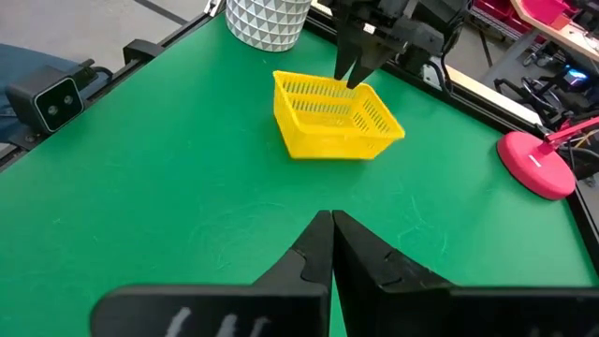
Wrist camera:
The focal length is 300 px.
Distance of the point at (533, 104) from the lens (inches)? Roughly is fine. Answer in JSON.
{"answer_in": 108}

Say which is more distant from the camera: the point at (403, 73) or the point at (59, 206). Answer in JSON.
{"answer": "point at (403, 73)"}

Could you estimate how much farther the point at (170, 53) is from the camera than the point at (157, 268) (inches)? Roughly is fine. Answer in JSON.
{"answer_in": 6}

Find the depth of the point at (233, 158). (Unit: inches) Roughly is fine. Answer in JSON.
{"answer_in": 14}

